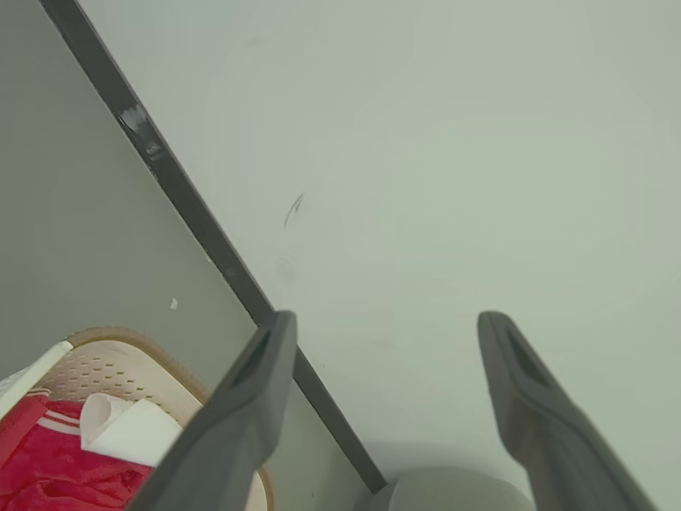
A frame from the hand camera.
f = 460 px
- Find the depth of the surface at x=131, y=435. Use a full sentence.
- The camera is separated from the surface at x=131, y=435 by 15.8 in.
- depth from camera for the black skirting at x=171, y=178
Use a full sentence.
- The black skirting at x=171, y=178 sits 26.6 in from the camera.
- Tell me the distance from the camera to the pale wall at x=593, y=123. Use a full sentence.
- From the lens, the pale wall at x=593, y=123 is about 18.9 in away.
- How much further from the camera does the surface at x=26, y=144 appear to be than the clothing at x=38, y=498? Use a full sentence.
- The front-to-back separation from the clothing at x=38, y=498 back to the surface at x=26, y=144 is 6.2 in.
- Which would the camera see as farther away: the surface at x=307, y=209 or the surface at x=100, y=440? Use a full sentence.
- Of the surface at x=307, y=209 and the surface at x=100, y=440, the one with the larger depth is the surface at x=307, y=209.
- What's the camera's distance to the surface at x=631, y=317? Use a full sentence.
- The camera is separated from the surface at x=631, y=317 by 22.6 in.
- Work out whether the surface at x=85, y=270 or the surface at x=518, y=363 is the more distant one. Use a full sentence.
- In terms of distance to the camera, between the surface at x=85, y=270 and the surface at x=518, y=363 the larger belongs to the surface at x=85, y=270.
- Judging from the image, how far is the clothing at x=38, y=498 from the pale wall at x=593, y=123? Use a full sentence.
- A straight line from the clothing at x=38, y=498 to the pale wall at x=593, y=123 would be 24.3 in long.
